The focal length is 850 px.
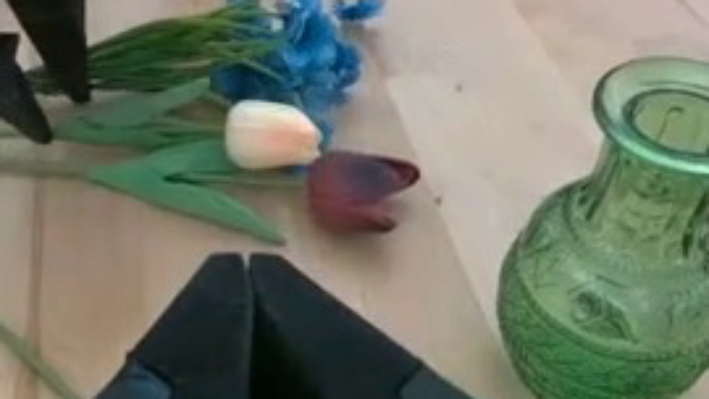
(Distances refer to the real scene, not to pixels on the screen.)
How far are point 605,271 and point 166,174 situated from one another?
210mm

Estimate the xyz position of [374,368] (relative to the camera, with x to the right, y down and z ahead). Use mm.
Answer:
(1, 14, 76)

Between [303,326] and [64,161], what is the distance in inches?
14.60

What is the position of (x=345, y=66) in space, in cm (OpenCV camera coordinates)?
(-0.6, -6.5, 42.0)

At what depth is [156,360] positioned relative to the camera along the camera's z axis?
7.3 cm

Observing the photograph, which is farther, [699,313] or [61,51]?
[61,51]

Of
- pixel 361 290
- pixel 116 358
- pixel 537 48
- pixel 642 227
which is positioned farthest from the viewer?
pixel 537 48

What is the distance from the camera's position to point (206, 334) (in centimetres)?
7.9

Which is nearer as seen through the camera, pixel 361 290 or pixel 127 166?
pixel 361 290

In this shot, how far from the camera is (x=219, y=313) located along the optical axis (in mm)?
85

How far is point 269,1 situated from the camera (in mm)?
537

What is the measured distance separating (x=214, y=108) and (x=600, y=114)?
22.1cm

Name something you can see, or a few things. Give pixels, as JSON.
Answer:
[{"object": "green glass vase", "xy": [639, 240]}]

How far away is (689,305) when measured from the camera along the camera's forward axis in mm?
295

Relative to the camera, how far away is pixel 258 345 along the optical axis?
87mm

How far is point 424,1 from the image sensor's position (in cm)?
53.2

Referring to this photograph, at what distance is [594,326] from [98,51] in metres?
0.284

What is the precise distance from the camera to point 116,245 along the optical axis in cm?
39.0
